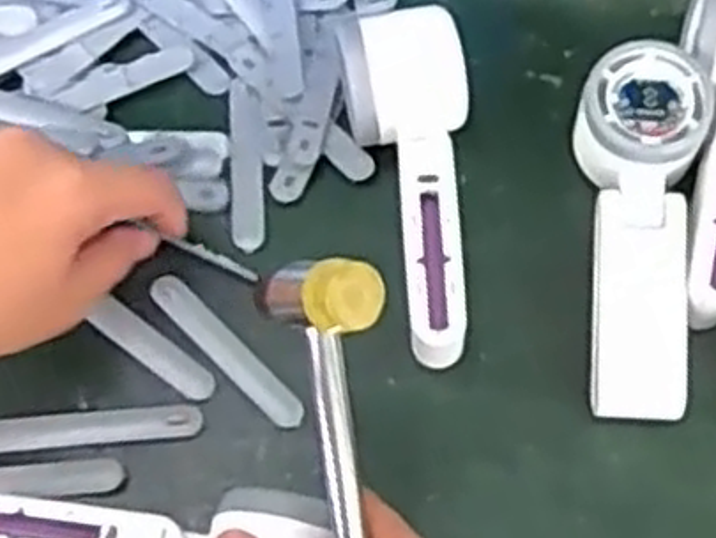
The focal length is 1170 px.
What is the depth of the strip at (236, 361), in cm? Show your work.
Edges: (154, 279), (300, 425)
True size ≈ 9.5 cm
Apparent size = sqrt((300 - 154)^2 + (425 - 279)^2) = 206 px
Distance = focal length * true size / apparent size = 1170 * 9.5 / 206 = 54.0 cm
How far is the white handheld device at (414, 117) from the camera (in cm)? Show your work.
Edges: (396, 10), (442, 370)
True size ≈ 17.0 cm
Apparent size = sqrt((442 - 396)^2 + (370 - 10)^2) = 363 px
Distance = focal length * true size / apparent size = 1170 * 17.0 / 363 = 54.8 cm
